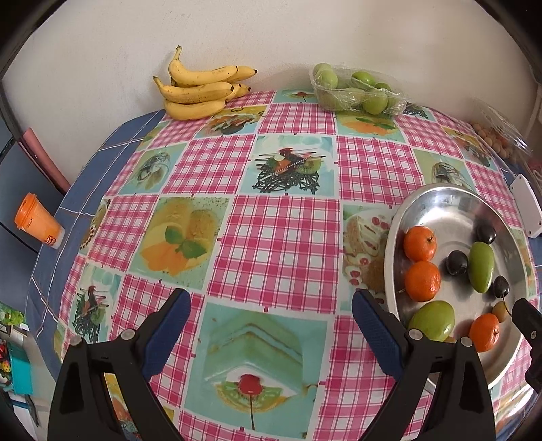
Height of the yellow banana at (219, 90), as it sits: 3 inches
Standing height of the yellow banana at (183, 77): 5 inches
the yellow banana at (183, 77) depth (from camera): 13 inches
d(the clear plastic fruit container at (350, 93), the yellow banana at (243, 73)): 9 inches
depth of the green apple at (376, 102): 11 inches
